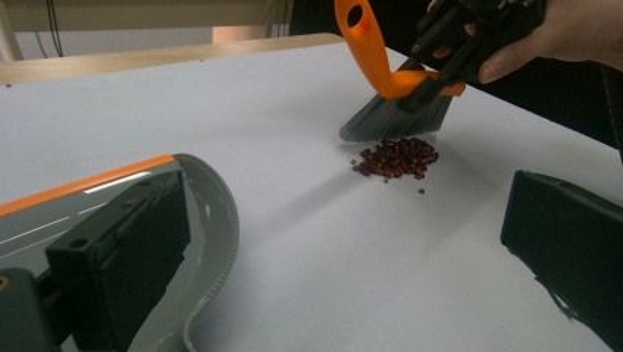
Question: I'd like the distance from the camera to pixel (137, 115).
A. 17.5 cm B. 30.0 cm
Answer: B.

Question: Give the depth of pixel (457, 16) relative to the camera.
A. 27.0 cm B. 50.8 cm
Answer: A.

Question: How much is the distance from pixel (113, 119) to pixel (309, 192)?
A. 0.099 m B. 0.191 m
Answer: B.

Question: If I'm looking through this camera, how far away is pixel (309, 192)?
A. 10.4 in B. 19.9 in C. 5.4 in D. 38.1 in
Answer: A.

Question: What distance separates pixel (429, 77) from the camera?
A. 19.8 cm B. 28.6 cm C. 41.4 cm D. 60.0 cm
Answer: B.

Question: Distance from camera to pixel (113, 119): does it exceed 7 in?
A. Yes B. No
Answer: A.

